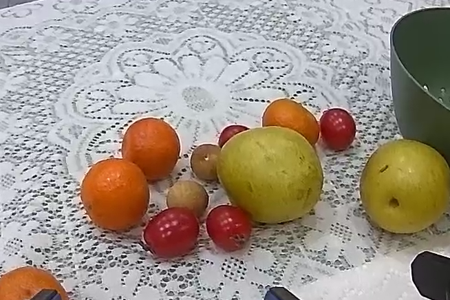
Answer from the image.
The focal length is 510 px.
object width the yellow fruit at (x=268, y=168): 62 millimetres
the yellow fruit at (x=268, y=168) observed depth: 307 millimetres
